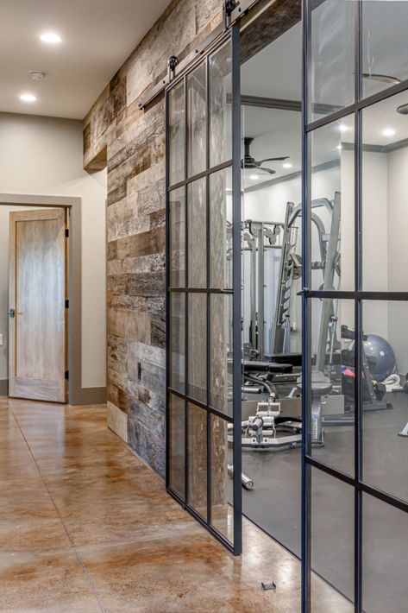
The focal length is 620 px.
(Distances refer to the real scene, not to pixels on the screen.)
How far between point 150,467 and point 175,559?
1.41m

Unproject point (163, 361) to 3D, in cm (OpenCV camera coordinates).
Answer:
(-25, 34, 383)

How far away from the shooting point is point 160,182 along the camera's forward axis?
385 centimetres

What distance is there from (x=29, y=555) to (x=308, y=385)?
5.15 feet

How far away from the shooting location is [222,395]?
9.37 feet

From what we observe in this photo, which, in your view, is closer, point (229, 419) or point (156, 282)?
point (229, 419)

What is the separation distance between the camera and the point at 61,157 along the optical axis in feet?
20.7

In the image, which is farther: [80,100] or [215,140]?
[80,100]

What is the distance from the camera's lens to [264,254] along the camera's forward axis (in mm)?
7656

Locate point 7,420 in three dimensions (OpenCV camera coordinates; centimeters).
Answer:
(-182, 105, 571)

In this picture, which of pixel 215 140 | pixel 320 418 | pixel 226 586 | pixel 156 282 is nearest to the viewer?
pixel 320 418

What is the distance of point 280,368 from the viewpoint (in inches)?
228

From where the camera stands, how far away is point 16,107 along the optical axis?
19.4 feet

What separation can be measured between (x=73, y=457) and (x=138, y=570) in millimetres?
1954

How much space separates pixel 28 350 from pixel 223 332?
441 cm

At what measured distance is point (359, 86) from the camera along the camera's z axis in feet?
5.94

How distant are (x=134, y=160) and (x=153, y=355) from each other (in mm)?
1423

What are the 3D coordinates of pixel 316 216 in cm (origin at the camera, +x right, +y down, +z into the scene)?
(38, -30, 206)

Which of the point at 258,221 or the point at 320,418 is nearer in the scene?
the point at 320,418

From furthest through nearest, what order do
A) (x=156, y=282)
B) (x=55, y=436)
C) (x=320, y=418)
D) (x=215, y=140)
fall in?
(x=55, y=436), (x=156, y=282), (x=215, y=140), (x=320, y=418)

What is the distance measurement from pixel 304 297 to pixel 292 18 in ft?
4.69

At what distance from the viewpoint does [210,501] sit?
9.92 ft

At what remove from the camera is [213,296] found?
296 cm
